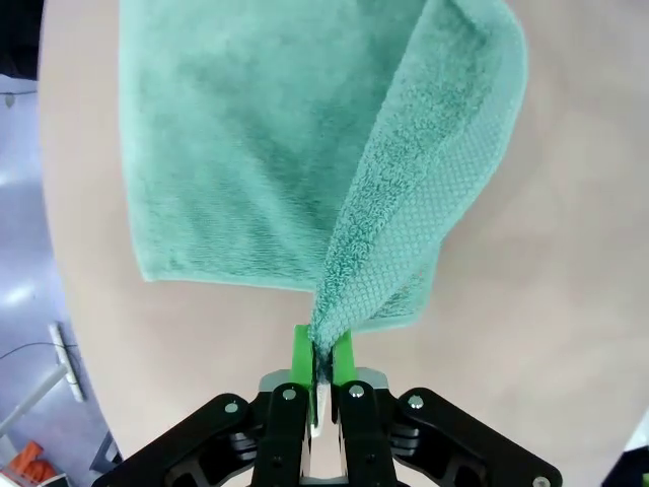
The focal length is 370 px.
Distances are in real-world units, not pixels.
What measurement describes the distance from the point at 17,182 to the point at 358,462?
1894mm

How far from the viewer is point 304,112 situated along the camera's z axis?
0.673 ft

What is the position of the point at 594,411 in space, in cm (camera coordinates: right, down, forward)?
(25.8, 15.3, 25.6)

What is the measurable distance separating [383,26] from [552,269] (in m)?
0.193

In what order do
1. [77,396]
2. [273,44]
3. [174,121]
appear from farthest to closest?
[77,396], [174,121], [273,44]

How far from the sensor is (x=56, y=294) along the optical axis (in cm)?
143.5

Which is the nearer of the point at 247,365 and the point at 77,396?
the point at 247,365

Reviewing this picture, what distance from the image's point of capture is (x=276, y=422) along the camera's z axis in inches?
3.60

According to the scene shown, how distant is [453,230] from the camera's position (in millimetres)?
224

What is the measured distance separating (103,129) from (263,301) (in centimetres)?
17.6

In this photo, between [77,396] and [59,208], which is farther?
[77,396]

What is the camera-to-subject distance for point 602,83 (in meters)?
0.176

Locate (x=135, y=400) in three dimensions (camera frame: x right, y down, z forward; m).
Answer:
(-0.187, 0.150, 0.314)

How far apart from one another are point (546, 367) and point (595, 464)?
200 mm

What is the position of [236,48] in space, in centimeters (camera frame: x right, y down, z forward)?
(-5.3, -12.5, 19.9)

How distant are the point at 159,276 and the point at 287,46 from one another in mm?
186

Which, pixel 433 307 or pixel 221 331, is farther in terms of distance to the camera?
pixel 221 331

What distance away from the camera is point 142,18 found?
198mm

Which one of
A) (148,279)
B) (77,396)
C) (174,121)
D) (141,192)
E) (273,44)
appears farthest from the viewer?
(77,396)

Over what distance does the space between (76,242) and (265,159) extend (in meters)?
0.188

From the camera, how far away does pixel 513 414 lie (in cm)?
26.4

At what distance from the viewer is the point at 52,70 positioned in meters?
0.218

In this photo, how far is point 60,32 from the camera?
0.207 metres
